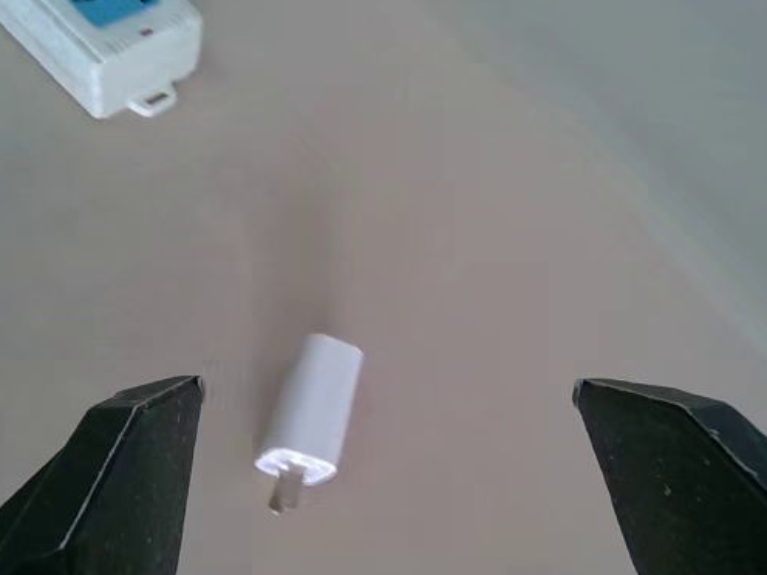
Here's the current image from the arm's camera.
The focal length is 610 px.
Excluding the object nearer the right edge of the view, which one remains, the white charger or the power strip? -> The power strip.
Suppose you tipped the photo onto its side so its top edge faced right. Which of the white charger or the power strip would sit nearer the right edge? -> The power strip.
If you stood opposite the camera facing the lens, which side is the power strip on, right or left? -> Right.
